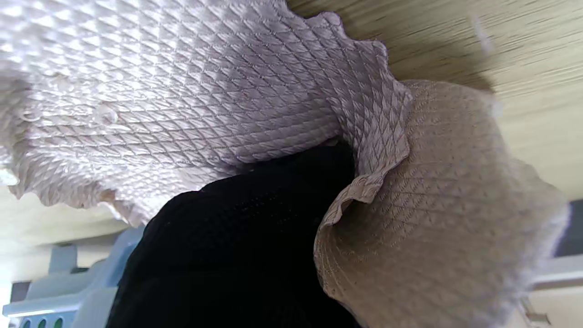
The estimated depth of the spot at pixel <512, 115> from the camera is 11.3cm.
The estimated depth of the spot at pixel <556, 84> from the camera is 9.7cm.
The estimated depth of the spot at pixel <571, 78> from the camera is 9.4cm.
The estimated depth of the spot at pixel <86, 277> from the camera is 24.6cm.
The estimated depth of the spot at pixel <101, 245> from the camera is 28.0cm.
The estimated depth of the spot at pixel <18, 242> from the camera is 25.4cm.
